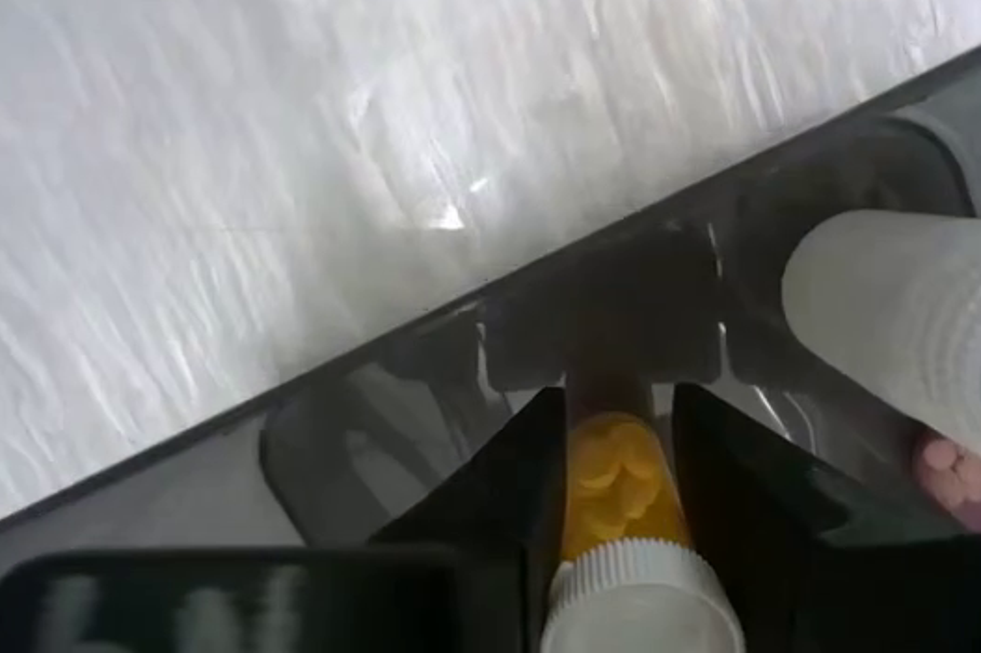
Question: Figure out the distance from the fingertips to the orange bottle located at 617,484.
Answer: 2.3 cm

